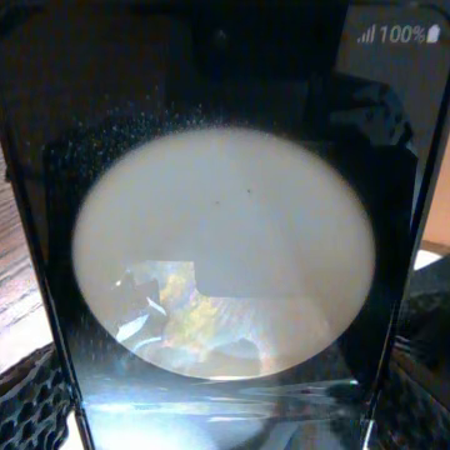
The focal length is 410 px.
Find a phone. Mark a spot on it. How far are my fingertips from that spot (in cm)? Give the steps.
Where the fingertips would meet: pixel (226, 369), depth: about 9.5 cm
Phone: pixel (223, 129), depth: about 7.0 cm
Forward = object depth - fingertip depth = 7.0 - 9.5 = -2.5 cm
Right of the fingertips: about 0.0 cm
Down from the fingertips: about -5.0 cm
Straight-line distance = sqrt(forward^2 + right^2 + down^2) = sqrt((-2.5)^2 + 0.0^2 + (-5.0)^2) = 5.6 cm
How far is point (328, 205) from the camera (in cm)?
7.6
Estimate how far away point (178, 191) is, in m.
0.073
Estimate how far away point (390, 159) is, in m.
0.070
